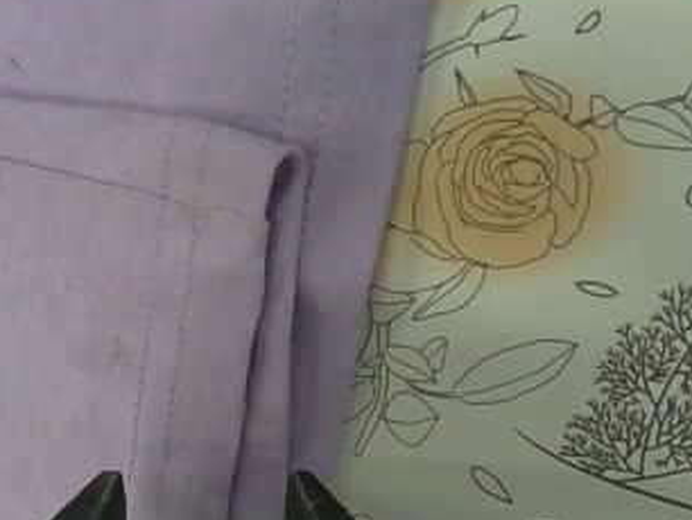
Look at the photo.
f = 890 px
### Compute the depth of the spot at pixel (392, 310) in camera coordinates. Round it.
Maybe 0.15 metres.

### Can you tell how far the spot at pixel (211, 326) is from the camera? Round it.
0.15 metres from the camera.

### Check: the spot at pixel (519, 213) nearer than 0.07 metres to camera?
No.

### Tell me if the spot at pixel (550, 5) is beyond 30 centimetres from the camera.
No.

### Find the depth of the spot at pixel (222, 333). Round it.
The spot at pixel (222, 333) sits about 0.15 metres away.

